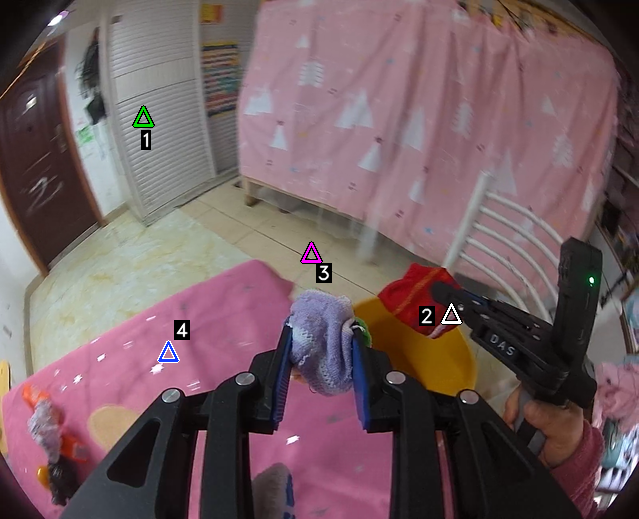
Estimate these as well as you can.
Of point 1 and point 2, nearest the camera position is point 2.
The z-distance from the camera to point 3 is 1427 mm.
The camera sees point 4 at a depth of 207 mm.
